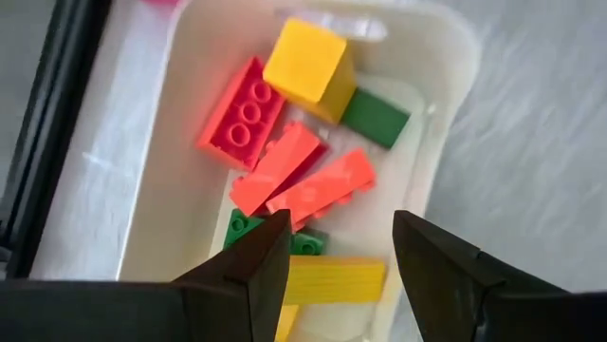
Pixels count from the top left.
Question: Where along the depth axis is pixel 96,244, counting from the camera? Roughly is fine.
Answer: About 259 mm.

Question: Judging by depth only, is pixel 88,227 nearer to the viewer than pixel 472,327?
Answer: Nope

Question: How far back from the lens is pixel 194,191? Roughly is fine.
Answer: Maybe 192 mm.

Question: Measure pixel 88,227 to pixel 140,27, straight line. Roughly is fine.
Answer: roughly 174 mm

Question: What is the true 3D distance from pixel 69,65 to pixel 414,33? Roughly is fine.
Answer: The distance is about 266 mm.

